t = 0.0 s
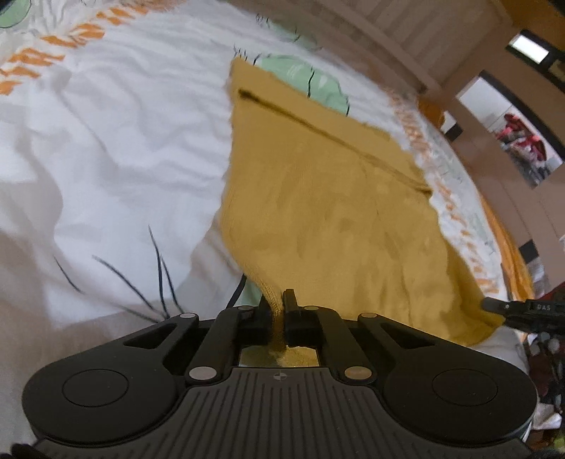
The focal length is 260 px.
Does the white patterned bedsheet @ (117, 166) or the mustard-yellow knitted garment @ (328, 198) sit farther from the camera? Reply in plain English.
Seen from the camera, of the white patterned bedsheet @ (117, 166) and the mustard-yellow knitted garment @ (328, 198) the further one is the mustard-yellow knitted garment.
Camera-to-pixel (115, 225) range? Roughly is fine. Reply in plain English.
The camera is separated from pixel (115, 225) by 5 inches.
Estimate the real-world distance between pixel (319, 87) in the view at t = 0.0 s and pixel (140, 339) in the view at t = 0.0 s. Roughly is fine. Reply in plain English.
The distance from pixel (319, 87) in the view at t = 0.0 s to pixel (140, 339) in the view at t = 0.0 s is 23 inches.
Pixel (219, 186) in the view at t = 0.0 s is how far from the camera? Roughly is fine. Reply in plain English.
The estimated depth of pixel (219, 186) in the view at t = 0.0 s from the camera is 8 inches.
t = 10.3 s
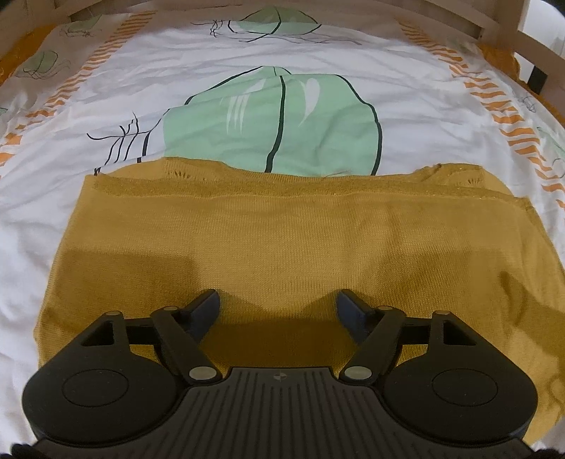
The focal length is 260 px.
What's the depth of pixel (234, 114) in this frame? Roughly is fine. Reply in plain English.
The estimated depth of pixel (234, 114) from the camera is 10 inches.
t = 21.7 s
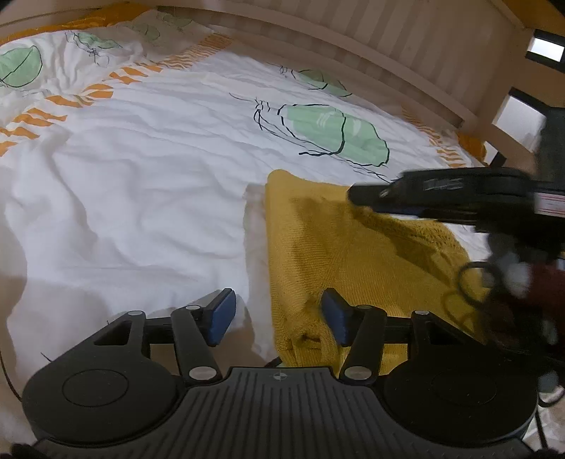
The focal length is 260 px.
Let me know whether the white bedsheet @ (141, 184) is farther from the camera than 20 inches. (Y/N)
N
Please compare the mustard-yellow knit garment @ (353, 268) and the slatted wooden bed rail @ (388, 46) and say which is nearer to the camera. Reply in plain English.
Between the mustard-yellow knit garment @ (353, 268) and the slatted wooden bed rail @ (388, 46), the lens is nearest to the mustard-yellow knit garment.
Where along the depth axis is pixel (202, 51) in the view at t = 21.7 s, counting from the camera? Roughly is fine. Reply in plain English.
Pixel (202, 51) in the view at t = 21.7 s lies at roughly 26 inches from the camera.
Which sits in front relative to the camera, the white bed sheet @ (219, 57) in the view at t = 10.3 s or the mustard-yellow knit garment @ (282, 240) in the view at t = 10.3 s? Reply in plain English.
Of the white bed sheet @ (219, 57) in the view at t = 10.3 s and the mustard-yellow knit garment @ (282, 240) in the view at t = 10.3 s, the one in front from the camera's view is the mustard-yellow knit garment.
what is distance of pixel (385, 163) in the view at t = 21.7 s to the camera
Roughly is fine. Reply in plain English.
Pixel (385, 163) in the view at t = 21.7 s has a depth from the camera of 17 inches.
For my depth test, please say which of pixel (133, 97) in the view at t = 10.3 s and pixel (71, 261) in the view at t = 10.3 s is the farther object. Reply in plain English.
For pixel (133, 97) in the view at t = 10.3 s versus pixel (71, 261) in the view at t = 10.3 s, the deeper object is pixel (133, 97) in the view at t = 10.3 s.
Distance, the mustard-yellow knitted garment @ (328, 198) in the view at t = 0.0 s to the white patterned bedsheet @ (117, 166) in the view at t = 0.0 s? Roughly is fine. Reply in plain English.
The straight-line distance between the mustard-yellow knitted garment @ (328, 198) in the view at t = 0.0 s and the white patterned bedsheet @ (117, 166) in the view at t = 0.0 s is 8 inches.
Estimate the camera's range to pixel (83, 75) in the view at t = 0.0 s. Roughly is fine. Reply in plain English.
The distance from the camera to pixel (83, 75) in the view at t = 0.0 s is 7 inches.
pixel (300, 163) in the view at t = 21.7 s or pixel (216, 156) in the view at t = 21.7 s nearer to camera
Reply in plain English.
In the comparison between pixel (300, 163) in the view at t = 21.7 s and pixel (216, 156) in the view at t = 21.7 s, the closer to the camera is pixel (216, 156) in the view at t = 21.7 s.
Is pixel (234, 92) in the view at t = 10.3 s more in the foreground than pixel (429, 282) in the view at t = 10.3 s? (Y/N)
N
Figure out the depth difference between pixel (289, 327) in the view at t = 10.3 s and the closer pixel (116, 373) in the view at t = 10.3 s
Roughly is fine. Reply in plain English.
Compared with pixel (116, 373) in the view at t = 10.3 s, pixel (289, 327) in the view at t = 10.3 s is farther from the lens by 3 inches.
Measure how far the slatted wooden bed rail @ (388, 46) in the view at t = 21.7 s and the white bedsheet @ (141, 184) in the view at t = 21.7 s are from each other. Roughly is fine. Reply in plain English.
A straight line from the slatted wooden bed rail @ (388, 46) in the view at t = 21.7 s to the white bedsheet @ (141, 184) in the view at t = 21.7 s would be 51 inches long.
